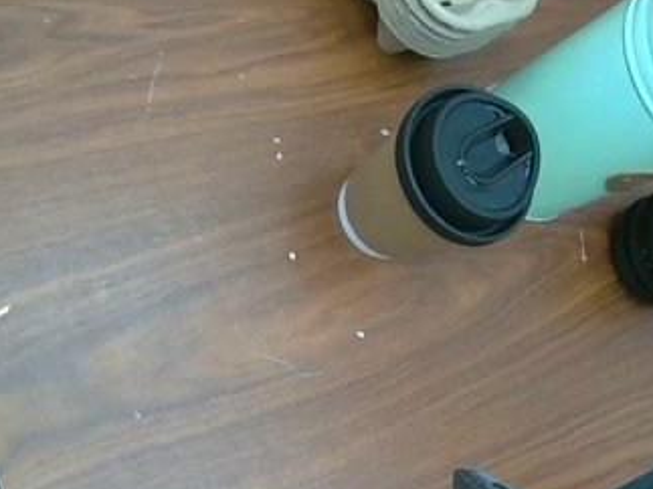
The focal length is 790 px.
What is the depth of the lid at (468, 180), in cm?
42.0
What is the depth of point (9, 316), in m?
0.41
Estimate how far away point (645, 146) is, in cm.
45.5
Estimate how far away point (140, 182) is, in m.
0.45
